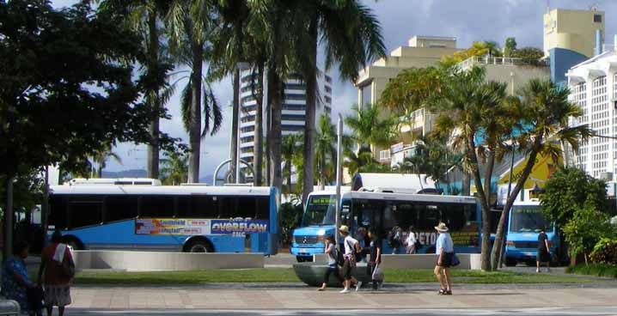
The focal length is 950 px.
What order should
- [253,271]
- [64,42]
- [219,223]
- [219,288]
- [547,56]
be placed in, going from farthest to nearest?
[547,56] > [219,223] > [253,271] > [219,288] > [64,42]

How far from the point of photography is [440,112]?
30469 mm

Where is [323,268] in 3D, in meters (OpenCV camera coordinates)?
(0.38, 2.79, 23.94)

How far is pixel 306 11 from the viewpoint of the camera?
127 ft

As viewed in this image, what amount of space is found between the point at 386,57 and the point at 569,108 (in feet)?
40.7

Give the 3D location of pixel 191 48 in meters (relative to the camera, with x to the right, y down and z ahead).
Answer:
(-4.91, -4.59, 39.66)

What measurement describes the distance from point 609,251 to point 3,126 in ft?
72.0

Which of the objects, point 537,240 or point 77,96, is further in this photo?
point 537,240

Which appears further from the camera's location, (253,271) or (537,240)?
(537,240)

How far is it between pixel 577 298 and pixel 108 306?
1106 cm

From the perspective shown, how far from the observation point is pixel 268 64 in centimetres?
4144

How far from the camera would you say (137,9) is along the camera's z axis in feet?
127

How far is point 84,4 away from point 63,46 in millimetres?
1988

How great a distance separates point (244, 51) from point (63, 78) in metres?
20.1

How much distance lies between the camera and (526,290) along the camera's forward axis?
25109 millimetres

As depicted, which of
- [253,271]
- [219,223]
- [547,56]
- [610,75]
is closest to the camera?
[253,271]

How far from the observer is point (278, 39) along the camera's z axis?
3859cm

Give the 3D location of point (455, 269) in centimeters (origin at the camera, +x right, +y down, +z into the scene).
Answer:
(495, 376, 3198)

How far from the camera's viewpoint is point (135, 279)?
2619 cm

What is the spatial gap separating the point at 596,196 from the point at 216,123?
17.3 meters

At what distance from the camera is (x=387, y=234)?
128ft

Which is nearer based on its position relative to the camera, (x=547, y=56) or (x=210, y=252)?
(x=210, y=252)

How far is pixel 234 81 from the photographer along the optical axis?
43.4 meters
